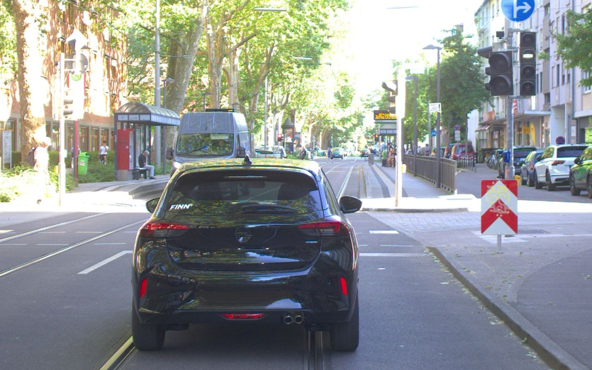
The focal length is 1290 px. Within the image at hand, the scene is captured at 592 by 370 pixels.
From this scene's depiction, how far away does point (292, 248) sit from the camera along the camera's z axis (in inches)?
357

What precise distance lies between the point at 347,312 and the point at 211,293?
954mm

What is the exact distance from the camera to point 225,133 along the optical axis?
4009 cm

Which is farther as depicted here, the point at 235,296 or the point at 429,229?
the point at 429,229

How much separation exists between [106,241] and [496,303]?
32.9 feet

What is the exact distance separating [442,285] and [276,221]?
19.3 ft

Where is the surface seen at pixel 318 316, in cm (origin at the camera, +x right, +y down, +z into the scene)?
(15, 90, 893)

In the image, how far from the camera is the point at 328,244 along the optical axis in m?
9.13

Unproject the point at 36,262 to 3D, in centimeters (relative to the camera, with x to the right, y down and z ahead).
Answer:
(-350, 103, 1746)

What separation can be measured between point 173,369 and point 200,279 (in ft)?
2.17

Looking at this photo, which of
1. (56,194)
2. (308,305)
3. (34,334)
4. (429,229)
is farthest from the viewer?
(56,194)

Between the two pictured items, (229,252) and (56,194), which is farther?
(56,194)

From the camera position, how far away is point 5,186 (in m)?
36.2

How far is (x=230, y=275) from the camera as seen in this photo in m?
9.03

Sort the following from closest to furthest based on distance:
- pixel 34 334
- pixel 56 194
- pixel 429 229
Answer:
pixel 34 334, pixel 429 229, pixel 56 194

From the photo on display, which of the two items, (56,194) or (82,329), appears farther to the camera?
(56,194)

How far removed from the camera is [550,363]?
941 cm

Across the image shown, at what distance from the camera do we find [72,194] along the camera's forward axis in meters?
33.3

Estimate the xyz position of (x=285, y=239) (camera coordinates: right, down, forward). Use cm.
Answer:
(-8, 38, 908)

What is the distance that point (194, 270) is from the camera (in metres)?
9.10

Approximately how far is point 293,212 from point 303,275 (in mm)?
452

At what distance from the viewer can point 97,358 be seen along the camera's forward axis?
9.48 metres

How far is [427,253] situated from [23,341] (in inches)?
390
